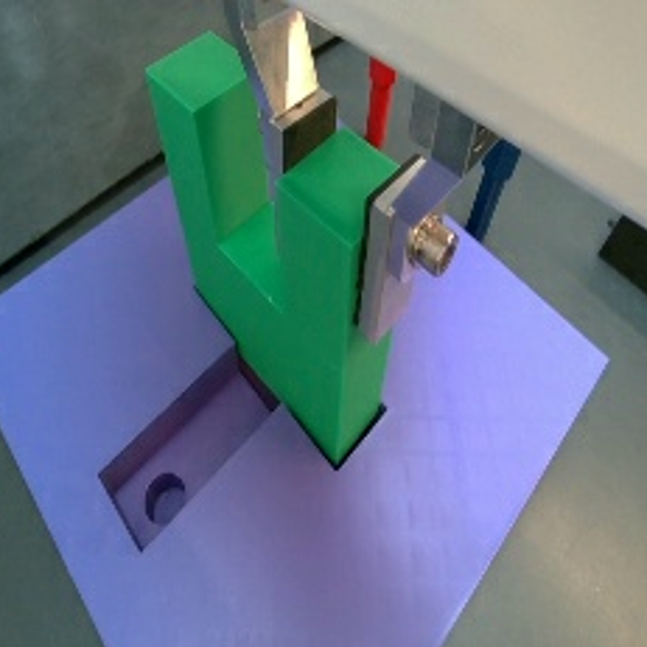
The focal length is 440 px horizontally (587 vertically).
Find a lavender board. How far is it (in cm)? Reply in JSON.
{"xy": [289, 583], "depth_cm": 16.9}
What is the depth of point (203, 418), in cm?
21.9
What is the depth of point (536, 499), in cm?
24.2
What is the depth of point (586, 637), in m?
0.214
